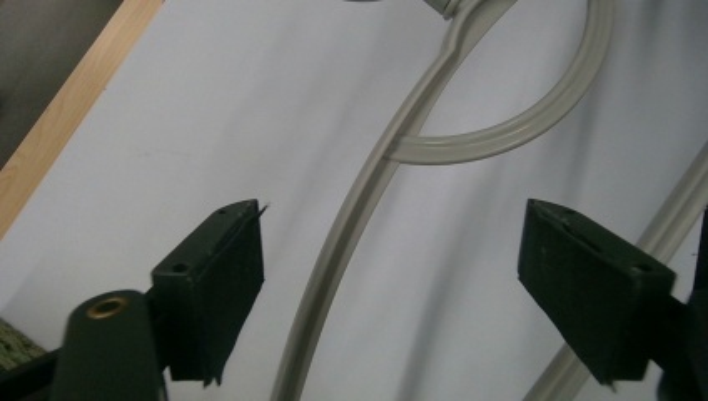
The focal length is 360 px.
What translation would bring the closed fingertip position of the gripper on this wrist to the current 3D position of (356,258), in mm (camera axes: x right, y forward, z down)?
(-8, 134, 32)

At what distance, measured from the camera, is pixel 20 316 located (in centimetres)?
29.1

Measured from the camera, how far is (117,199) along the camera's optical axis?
0.310 m

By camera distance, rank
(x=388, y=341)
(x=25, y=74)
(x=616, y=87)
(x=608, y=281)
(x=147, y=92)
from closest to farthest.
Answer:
(x=608, y=281) < (x=388, y=341) < (x=616, y=87) < (x=147, y=92) < (x=25, y=74)

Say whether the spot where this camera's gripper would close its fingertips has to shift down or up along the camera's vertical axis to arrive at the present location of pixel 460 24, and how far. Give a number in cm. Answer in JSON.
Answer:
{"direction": "up", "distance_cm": 7.3}

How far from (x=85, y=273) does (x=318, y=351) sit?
0.207 m

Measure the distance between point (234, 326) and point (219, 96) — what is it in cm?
28.5

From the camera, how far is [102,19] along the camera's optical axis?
139.6 cm

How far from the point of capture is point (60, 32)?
142.1 cm

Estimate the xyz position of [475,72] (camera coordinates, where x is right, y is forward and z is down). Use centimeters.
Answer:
(9.2, 27.7, -9.8)

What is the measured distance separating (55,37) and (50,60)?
0.120m

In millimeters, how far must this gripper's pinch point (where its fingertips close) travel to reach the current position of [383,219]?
140

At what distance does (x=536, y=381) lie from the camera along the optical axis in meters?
0.201

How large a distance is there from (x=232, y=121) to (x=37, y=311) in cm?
21.9

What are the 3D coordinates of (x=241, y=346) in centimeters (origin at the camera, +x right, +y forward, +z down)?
(-7.7, 24.4, 9.9)

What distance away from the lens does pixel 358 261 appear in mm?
247

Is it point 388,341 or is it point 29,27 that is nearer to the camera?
point 388,341

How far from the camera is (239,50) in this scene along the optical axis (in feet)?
1.113

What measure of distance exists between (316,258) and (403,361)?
8.7 cm

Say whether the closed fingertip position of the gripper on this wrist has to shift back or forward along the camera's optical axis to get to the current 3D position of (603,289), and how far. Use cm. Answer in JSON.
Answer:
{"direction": "back", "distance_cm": 4.5}

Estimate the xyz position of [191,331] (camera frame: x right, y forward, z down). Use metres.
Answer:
(-0.032, 0.071, 0.026)

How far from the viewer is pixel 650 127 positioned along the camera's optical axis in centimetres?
23.3

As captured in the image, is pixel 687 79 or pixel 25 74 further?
pixel 25 74

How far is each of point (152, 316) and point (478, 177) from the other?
22.1 centimetres

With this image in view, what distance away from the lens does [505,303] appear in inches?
8.58

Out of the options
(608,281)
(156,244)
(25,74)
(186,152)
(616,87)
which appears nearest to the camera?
(608,281)

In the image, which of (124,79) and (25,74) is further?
(25,74)
